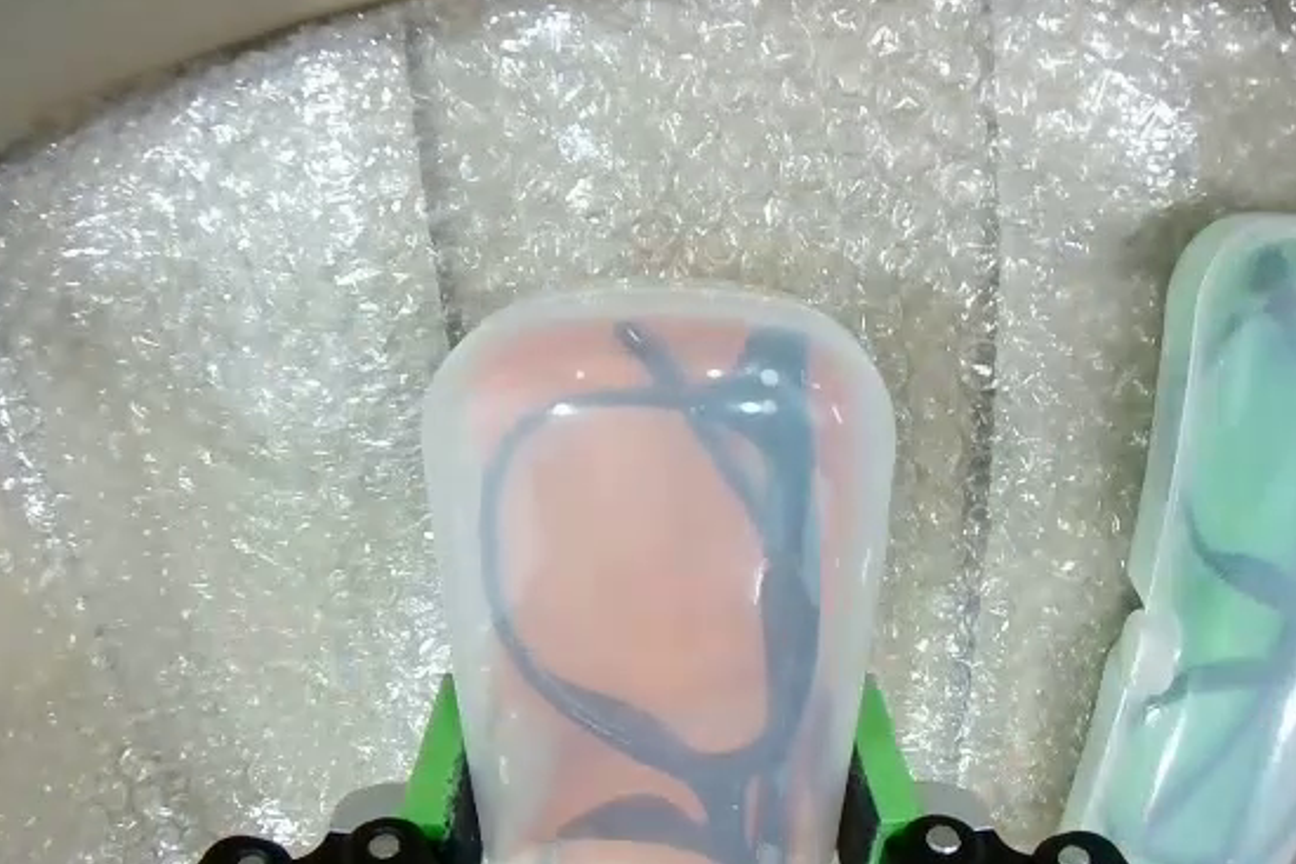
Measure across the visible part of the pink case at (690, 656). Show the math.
Physical span ≈ 5.8 cm
Edges: (453, 656), (868, 656)
Span in the image = 868 - 453 = 415 px
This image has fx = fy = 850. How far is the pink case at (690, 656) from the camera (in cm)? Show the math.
Distance from the camera = focal length × physical span / span in the image = 850 × 5.8 / 415 = 11.9 cm
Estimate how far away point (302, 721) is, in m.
0.190
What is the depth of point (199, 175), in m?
0.137
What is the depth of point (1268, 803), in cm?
14.7
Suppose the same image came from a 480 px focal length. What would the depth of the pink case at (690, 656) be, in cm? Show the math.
Distance from the camera = focal length × physical span / span in the image = 480 × 5.8 / 415 = 6.7 cm
